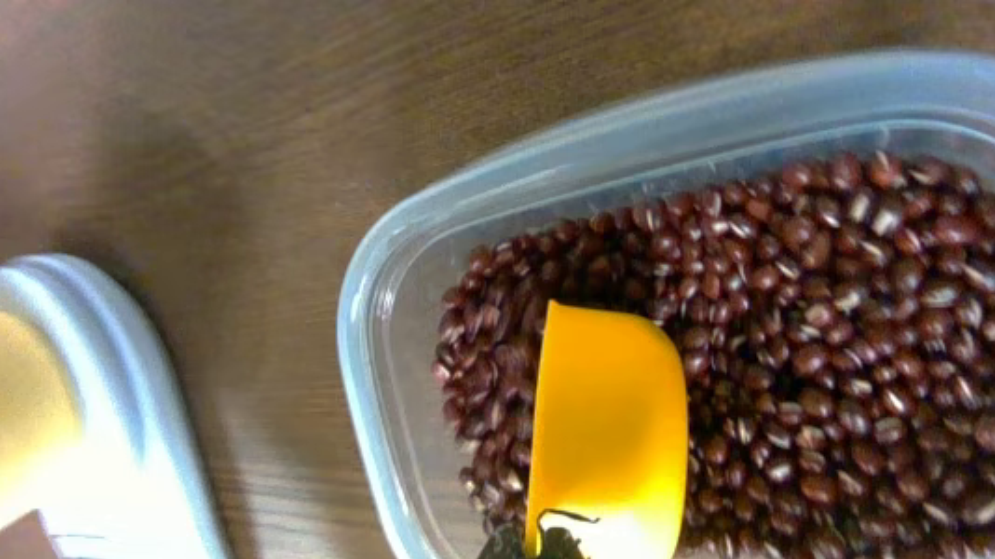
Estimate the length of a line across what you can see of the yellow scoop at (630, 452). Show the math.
Actual size ≈ 3.1 cm
Edges: (534, 444), (686, 457)
Apparent size = √((686 − 534)² + (457 − 444)²) = 153 px
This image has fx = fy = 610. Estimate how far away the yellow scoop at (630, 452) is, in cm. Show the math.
Distance = focal length × actual size / apparent size = 610 × 3.1 / 153 = 12.4 cm
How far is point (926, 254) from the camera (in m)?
0.12
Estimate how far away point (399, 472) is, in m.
0.16
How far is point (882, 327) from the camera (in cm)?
12.8
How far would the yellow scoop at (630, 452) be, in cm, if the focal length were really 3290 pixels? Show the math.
Distance = focal length × actual size / apparent size = 3290 × 3.1 / 153 = 66.7 cm
